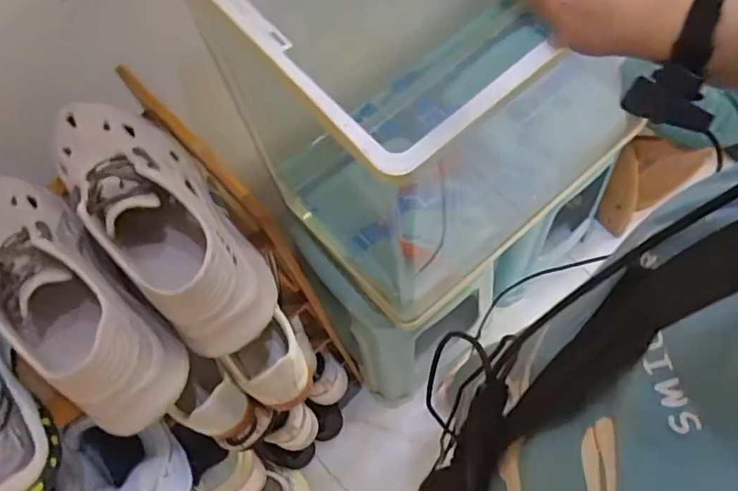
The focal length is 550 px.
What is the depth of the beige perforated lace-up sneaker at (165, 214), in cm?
51.2
